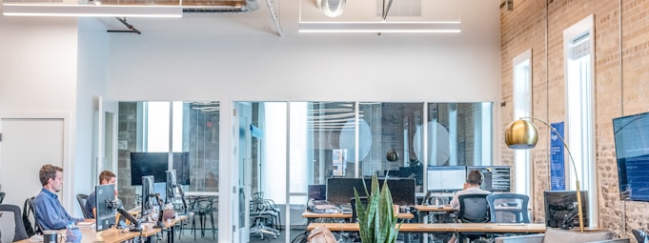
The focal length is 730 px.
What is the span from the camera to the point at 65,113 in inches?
374

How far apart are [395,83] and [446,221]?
2.32 metres

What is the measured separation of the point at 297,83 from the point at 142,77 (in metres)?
2.32

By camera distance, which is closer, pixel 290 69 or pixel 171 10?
pixel 171 10

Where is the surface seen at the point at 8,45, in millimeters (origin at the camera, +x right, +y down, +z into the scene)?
(-4227, -1019, 9668)

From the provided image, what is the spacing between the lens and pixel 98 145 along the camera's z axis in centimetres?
1034

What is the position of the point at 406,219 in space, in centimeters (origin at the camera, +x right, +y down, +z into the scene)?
(102, 122, 912)

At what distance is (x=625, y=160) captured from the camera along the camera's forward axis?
5.86 meters

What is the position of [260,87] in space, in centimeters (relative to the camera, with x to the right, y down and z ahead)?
(-95, -51, 1086)

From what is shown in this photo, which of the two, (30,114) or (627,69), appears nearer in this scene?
(627,69)

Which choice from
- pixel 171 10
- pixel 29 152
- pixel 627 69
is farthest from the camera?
pixel 29 152

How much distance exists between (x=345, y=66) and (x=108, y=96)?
355 cm

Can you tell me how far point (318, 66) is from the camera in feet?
35.7

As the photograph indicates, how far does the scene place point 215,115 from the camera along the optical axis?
10.9 meters

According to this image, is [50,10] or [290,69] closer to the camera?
[50,10]

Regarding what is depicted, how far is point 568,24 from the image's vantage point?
8.10 m

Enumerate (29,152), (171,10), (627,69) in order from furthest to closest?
(29,152) > (171,10) > (627,69)

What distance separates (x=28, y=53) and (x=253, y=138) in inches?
142

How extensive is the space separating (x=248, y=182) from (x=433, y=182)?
2.96 metres

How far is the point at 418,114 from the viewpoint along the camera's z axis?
35.8ft

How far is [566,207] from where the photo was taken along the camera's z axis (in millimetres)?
6782

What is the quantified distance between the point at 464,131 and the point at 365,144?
4.85ft

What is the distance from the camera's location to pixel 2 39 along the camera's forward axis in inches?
381
